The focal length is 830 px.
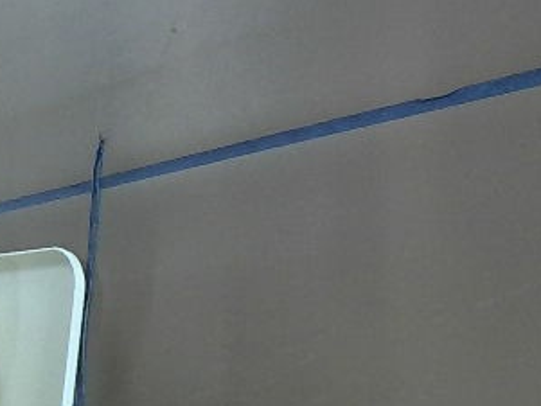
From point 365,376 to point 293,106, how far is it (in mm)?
185

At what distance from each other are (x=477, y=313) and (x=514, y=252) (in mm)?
39

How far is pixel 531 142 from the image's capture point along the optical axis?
0.437m

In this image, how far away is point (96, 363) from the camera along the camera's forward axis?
2.040ft

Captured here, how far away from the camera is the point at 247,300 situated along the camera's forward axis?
0.542m

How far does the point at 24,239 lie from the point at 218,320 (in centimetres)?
23.5

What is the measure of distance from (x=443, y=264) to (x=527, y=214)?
0.056 metres

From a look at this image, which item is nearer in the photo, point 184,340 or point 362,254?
point 362,254

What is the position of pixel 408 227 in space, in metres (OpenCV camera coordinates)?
(0.080, 0.014, 0.476)

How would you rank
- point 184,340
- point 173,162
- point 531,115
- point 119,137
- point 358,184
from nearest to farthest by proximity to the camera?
point 531,115 → point 358,184 → point 184,340 → point 173,162 → point 119,137

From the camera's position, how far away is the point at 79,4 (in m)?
0.734

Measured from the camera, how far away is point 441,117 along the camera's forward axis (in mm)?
477

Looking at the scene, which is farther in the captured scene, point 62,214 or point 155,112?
point 62,214

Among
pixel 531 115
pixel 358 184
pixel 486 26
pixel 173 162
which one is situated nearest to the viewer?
pixel 531 115

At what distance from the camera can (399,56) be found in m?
0.505

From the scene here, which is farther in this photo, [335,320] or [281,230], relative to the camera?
[281,230]

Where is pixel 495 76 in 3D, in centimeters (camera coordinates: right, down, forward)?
(12.7, -7.2, 45.9)

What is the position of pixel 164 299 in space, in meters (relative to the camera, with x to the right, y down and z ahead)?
(-0.073, 0.067, 0.591)

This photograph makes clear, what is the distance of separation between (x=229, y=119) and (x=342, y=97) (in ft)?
0.318

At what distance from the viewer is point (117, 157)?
65.6 cm

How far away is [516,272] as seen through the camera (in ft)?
1.400

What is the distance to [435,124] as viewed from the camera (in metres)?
0.478

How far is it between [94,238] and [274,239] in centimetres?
17.9
